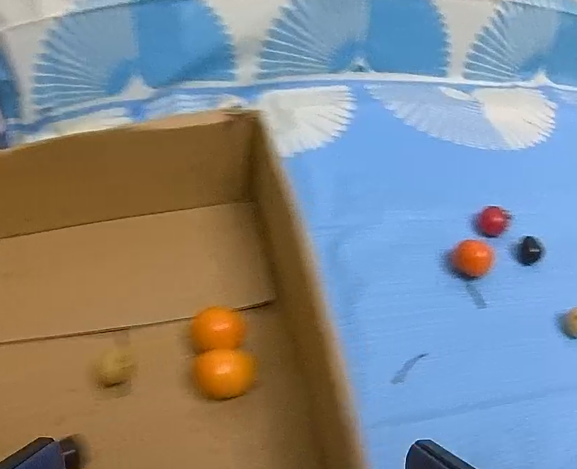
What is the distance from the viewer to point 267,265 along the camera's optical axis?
0.45 metres

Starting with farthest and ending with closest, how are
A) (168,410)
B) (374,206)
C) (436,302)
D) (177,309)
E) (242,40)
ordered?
(242,40) → (374,206) → (436,302) → (177,309) → (168,410)

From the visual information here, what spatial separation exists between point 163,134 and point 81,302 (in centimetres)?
16.2

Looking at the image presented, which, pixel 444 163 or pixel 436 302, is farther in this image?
pixel 444 163

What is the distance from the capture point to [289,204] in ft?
1.20

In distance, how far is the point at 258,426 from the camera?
349 mm

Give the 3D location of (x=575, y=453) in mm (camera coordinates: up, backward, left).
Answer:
(-163, -348, -235)

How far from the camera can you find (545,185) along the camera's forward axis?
1.893 feet

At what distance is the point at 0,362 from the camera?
379 mm

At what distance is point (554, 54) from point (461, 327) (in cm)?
52.8

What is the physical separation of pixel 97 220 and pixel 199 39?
0.959 feet

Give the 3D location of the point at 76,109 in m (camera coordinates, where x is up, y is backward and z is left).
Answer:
(0.176, -0.656, 0.279)

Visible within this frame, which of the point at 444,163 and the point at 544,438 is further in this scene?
the point at 444,163

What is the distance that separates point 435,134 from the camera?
25.05 inches

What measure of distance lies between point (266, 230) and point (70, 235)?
194 millimetres

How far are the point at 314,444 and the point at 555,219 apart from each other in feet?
1.26

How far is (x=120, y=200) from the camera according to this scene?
0.48 meters

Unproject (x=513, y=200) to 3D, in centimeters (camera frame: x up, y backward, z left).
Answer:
(4.5, -55.7, -25.3)

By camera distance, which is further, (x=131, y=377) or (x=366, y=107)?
(x=366, y=107)

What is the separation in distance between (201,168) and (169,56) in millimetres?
256

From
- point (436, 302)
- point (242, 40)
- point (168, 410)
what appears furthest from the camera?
point (242, 40)

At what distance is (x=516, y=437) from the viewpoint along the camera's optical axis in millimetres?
364

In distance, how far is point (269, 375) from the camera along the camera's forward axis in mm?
378
